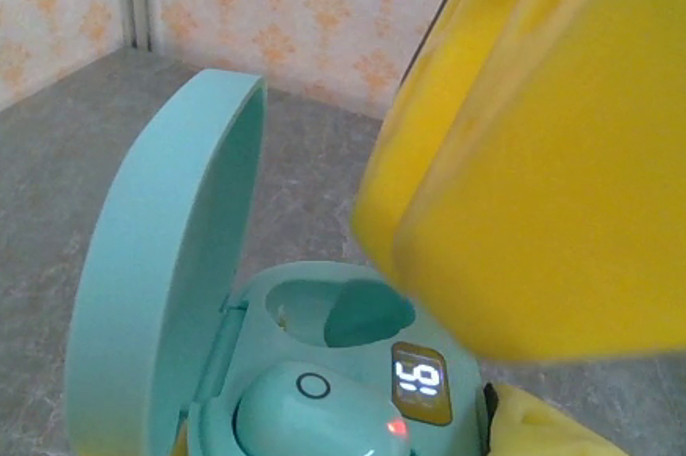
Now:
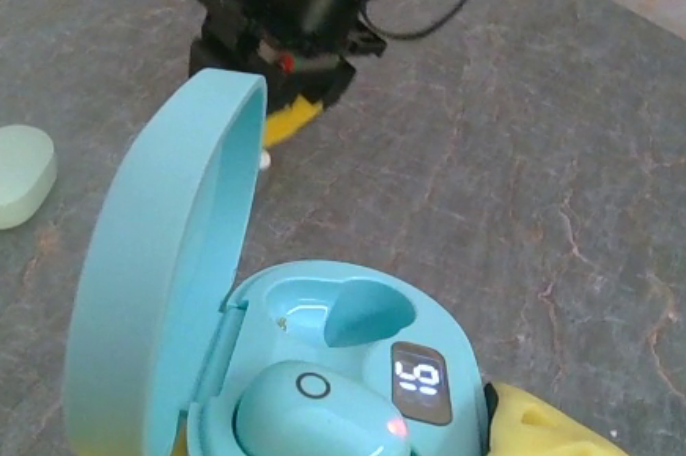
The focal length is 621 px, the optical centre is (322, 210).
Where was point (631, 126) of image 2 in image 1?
hidden
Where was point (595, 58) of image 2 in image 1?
hidden
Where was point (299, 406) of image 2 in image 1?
moved
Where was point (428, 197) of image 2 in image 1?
hidden
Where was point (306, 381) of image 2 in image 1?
moved
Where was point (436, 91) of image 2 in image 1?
hidden
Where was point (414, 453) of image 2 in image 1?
moved
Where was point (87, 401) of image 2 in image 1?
on the gripper
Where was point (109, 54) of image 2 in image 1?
[12, 331]
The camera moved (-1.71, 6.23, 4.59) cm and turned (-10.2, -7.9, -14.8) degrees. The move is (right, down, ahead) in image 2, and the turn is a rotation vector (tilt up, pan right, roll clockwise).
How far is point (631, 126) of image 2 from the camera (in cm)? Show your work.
In image 1: hidden, so can't triangulate
Estimated depth ~ 48.2 cm
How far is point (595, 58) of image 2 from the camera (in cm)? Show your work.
In image 1: hidden, so can't triangulate
Estimated depth ~ 53.6 cm
